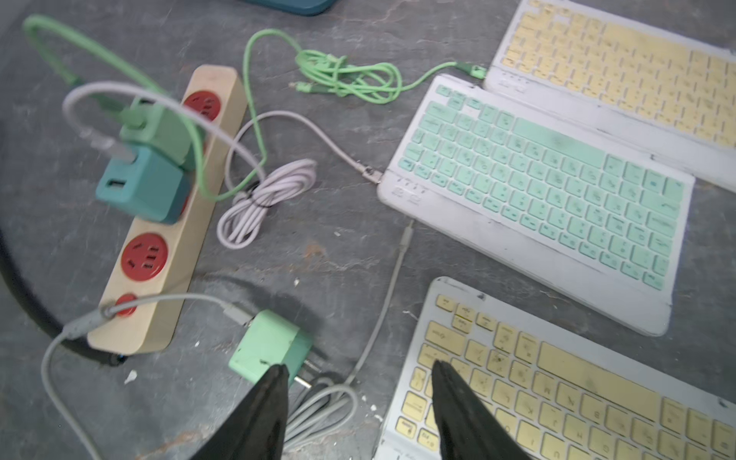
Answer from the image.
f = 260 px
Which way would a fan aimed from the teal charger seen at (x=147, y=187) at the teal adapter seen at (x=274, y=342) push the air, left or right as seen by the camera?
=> Right.
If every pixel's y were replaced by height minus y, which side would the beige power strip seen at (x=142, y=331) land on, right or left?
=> Left.
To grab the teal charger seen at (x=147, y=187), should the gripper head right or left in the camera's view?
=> Left.
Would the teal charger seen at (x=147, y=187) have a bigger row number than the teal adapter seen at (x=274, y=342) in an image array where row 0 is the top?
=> No.
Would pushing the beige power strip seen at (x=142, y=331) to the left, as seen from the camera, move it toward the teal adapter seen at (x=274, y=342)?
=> No.
